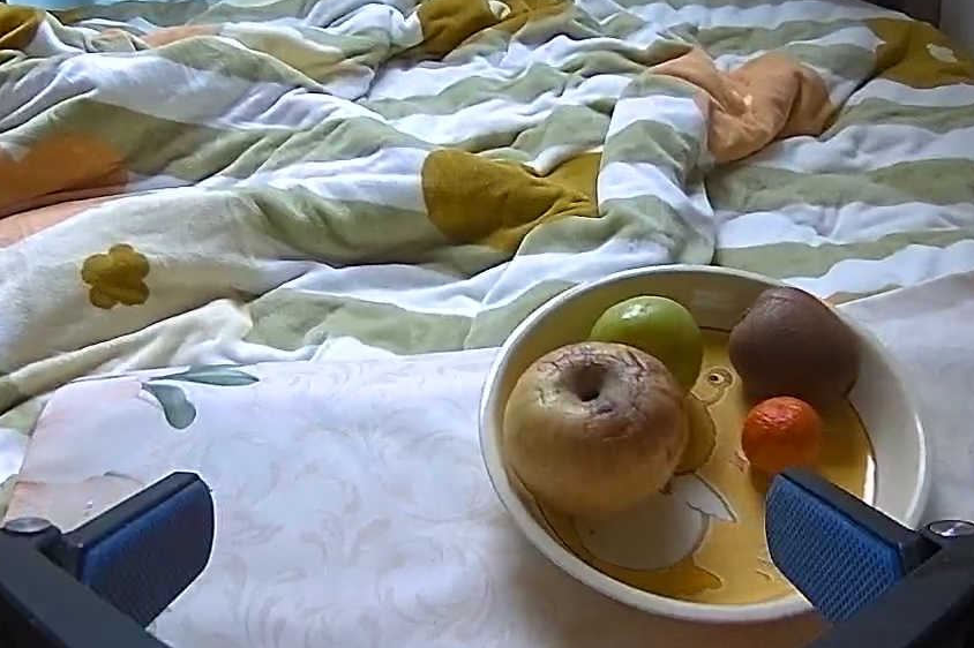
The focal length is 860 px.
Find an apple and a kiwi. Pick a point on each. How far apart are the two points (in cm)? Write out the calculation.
Apple: at (594, 422), depth ≈ 32.0 cm
Kiwi: at (787, 349), depth ≈ 37.7 cm
Difference in the image plane ≈ 9.9 cm
Depth difference = 37.7 − 32.0 = 5.7 cm
Total distance = √(difference in the image plane² + depth difference²) = √(9.9² + 5.7²) = 11.4 cm
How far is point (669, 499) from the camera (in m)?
0.36
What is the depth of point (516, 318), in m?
0.64
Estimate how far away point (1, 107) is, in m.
0.86
